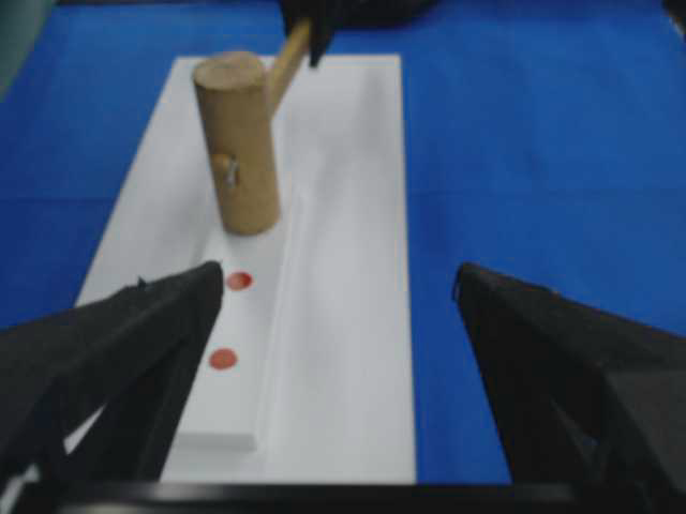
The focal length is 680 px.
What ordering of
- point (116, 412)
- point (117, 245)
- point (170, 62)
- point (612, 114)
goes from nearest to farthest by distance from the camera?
point (116, 412) < point (117, 245) < point (612, 114) < point (170, 62)

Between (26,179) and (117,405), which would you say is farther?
(26,179)

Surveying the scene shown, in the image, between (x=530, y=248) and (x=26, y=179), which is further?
(x=26, y=179)

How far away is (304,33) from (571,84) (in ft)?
0.99

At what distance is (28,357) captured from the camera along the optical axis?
9.9 centimetres

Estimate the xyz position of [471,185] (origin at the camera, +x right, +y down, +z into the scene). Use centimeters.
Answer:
(11.2, -5.4, 54.5)

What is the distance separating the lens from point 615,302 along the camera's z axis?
1.502 ft

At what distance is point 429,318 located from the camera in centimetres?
45.2

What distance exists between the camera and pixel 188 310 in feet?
0.47

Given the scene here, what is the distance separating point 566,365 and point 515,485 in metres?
0.02

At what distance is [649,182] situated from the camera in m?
0.54

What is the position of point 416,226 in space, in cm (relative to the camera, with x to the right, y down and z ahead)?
(6.4, -2.0, 51.5)

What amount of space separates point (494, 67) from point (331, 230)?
272 mm

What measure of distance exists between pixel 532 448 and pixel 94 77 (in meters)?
0.65

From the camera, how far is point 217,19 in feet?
2.45

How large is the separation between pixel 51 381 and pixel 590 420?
0.07 metres

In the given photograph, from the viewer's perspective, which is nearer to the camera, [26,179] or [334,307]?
[334,307]

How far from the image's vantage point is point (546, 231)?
0.51m

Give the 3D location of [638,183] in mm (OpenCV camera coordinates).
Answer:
(243, -55, 540)

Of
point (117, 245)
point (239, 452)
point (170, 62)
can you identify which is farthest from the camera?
point (170, 62)

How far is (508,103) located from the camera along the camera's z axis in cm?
62.1

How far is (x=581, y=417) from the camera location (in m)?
0.10

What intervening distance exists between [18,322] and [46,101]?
272mm
